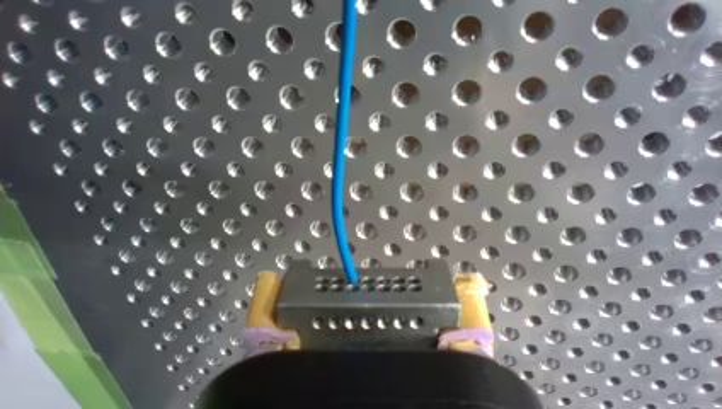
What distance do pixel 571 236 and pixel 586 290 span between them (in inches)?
1.23

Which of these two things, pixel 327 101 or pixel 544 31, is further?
pixel 327 101

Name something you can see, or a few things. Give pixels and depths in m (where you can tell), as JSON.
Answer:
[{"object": "thin blue cable", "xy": [343, 154]}, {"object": "grey metal connector", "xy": [366, 299], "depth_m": 0.113}]

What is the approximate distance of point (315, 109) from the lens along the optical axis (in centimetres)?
18.1

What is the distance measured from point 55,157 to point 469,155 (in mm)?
171

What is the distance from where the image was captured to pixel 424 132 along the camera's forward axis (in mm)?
179

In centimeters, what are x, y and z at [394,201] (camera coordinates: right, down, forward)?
(1.2, -0.7, 20.1)

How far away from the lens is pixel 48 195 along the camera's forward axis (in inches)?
9.11

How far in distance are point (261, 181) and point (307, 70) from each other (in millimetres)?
53

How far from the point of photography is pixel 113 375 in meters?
0.324

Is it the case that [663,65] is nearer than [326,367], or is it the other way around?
[326,367]

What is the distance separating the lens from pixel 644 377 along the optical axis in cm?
24.1

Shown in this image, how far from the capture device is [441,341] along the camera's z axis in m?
0.114

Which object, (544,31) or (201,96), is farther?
(201,96)

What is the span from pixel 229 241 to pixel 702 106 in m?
0.185

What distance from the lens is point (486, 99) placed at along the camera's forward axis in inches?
6.62

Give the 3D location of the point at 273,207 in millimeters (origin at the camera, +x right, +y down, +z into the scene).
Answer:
(-37, -5, 213)

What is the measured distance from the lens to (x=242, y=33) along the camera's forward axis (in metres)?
0.168
